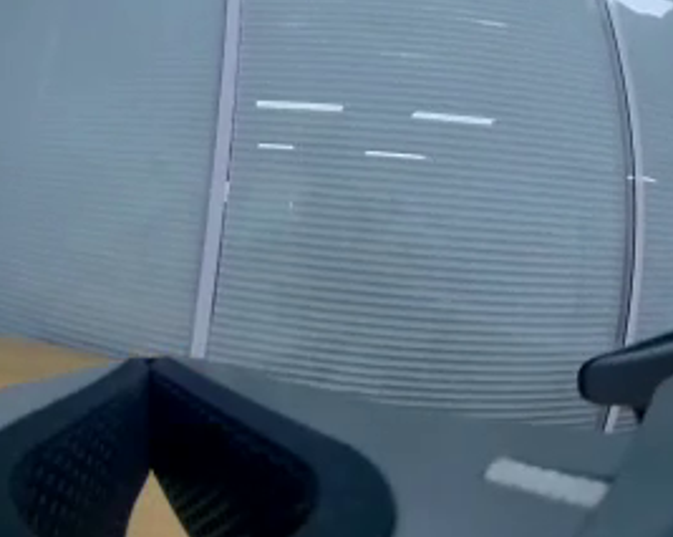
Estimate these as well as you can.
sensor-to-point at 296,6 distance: 85 cm
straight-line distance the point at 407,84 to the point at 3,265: 116 cm
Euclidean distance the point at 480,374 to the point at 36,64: 142 cm
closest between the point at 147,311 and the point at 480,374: the point at 147,311
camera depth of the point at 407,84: 92 cm
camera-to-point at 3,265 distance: 75 cm
